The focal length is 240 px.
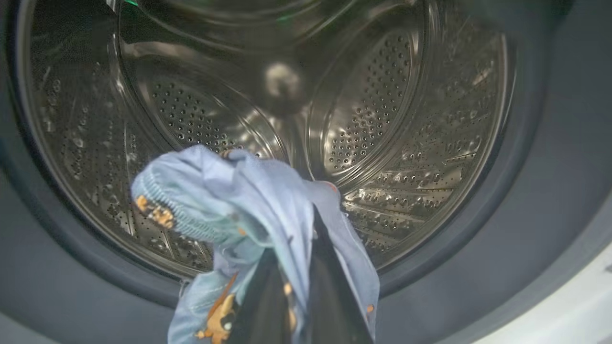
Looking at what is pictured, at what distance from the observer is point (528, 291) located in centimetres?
11.3

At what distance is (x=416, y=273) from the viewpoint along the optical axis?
176mm

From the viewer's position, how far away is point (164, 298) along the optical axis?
0.193 metres

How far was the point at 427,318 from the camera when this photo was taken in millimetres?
154

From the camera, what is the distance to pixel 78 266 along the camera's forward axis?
158 mm

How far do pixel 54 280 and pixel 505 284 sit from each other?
0.264 metres

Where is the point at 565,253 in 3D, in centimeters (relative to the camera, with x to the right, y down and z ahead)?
(11.9, 3.9, 10.0)

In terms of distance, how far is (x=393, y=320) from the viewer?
0.170 metres

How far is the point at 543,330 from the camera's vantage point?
0.136 metres

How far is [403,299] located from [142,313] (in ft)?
0.644

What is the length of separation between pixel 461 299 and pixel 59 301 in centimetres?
24.4

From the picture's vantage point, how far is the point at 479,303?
133 millimetres

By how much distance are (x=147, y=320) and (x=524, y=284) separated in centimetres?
24.3

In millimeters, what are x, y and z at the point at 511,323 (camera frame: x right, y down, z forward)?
(120, 90, 129)

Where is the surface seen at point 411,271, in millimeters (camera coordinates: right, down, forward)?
(82, 80, 181)

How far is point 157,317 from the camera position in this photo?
0.176 m
